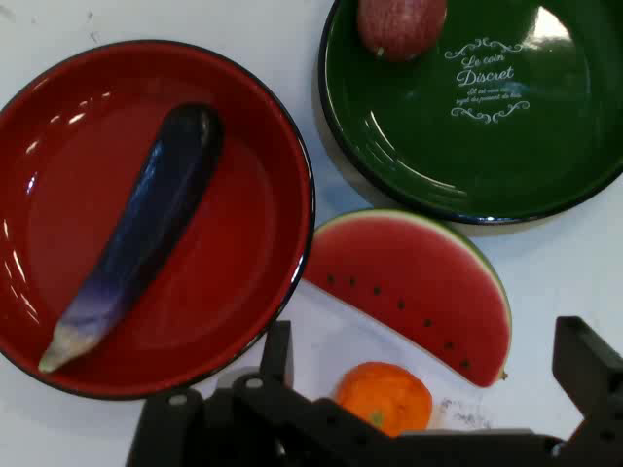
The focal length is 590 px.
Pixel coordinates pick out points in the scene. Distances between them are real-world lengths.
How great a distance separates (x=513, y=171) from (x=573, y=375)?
0.26 metres

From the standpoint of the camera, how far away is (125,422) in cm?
39.2

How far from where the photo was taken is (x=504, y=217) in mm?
371

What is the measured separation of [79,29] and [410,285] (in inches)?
12.77

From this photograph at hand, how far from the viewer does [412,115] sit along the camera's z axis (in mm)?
410

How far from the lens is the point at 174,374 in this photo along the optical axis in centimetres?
37.2

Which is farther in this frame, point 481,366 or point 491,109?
point 491,109

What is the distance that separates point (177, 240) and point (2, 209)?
0.13 metres

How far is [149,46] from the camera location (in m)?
0.41

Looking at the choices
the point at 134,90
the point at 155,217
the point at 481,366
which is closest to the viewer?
the point at 481,366

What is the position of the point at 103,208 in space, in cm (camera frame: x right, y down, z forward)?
(-14.9, -1.7, 42.3)

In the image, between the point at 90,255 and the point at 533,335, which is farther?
the point at 90,255

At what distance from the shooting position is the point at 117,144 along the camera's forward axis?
17.02 inches

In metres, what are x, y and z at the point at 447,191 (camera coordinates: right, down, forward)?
(0.090, -0.028, 0.394)

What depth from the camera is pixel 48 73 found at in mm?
415

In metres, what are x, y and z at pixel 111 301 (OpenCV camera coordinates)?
(-0.129, 0.044, 0.380)

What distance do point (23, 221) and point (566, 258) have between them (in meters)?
0.37

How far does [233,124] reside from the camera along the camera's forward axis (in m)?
0.42

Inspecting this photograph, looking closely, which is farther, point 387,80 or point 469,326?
point 387,80

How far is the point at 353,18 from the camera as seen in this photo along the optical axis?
410mm

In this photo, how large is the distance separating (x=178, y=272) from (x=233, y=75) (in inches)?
5.52

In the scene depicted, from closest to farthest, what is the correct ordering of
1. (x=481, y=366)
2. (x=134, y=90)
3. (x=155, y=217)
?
1. (x=481, y=366)
2. (x=155, y=217)
3. (x=134, y=90)

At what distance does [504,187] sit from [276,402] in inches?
12.25
